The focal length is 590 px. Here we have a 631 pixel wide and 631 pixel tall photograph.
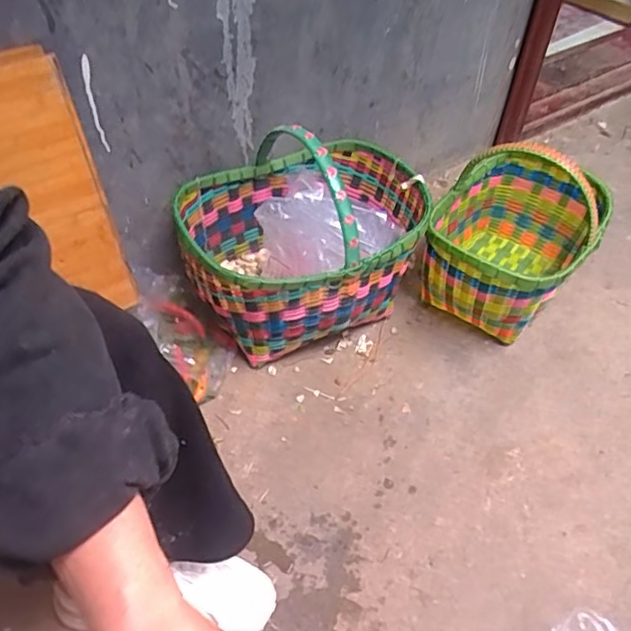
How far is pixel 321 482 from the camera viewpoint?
2.723 feet

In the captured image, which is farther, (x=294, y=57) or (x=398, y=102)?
(x=398, y=102)

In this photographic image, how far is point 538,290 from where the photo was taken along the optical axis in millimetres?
869

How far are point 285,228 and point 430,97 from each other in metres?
0.483

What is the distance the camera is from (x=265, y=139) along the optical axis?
944 mm

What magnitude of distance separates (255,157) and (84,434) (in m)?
0.768

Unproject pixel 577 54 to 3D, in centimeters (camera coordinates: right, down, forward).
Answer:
(72.0, -71.7, 162.1)

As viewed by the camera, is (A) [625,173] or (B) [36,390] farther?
(A) [625,173]

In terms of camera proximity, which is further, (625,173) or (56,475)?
(625,173)

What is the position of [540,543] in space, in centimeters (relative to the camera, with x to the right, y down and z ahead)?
(30.0, 30.5, 78.8)

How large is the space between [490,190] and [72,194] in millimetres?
750

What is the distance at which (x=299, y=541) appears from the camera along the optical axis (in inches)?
30.63

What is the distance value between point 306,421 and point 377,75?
1.994 ft

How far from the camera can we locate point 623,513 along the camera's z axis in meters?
0.818

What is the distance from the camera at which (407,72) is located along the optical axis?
1080mm

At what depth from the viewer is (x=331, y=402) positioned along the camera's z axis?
36.39 inches

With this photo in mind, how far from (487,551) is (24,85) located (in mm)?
795

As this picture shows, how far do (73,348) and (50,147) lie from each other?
0.464 metres

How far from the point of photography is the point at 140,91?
0.805 m

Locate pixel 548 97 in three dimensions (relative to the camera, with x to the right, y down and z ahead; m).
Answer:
(0.581, -0.543, 1.472)

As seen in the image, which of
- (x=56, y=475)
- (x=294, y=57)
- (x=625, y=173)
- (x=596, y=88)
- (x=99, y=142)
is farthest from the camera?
(x=596, y=88)

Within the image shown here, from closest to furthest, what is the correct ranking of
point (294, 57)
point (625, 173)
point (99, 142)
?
1. point (99, 142)
2. point (294, 57)
3. point (625, 173)

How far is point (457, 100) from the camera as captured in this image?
120.7cm
